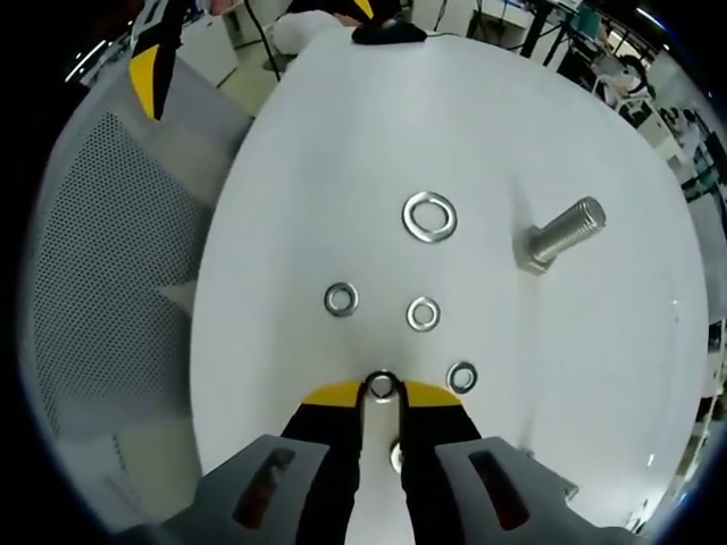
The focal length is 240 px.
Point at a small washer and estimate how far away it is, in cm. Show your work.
Location: (342, 286)
Endpoints: (324, 299), (358, 299)
Size in the image = 358 - 324 = 34 px
Actual size: about 1.9 cm
Depth = focal length * actual size / size in the image = 240 * 1.9 / 34 = 13.4 cm
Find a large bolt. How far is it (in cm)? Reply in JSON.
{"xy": [541, 244], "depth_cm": 11.6}
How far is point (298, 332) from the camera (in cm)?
12.7
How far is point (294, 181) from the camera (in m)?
0.150
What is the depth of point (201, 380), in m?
0.118
